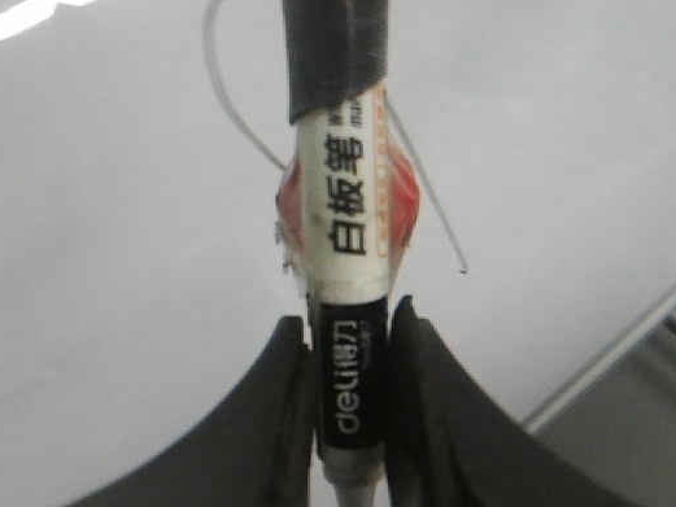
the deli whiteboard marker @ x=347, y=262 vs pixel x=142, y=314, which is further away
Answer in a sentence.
That would be pixel x=142, y=314.
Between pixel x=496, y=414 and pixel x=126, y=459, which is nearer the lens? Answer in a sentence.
Pixel x=496, y=414 is nearer the lens.
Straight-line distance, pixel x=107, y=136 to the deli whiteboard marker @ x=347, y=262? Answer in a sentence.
I get 196 mm.
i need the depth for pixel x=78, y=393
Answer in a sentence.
The depth is 297 mm.
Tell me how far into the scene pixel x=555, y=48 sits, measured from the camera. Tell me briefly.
Roughly 360 mm from the viewpoint.
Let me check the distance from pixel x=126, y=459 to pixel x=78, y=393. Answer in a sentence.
It's about 45 mm.
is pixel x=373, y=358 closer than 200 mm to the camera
Yes
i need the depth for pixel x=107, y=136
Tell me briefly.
271 mm, roughly.
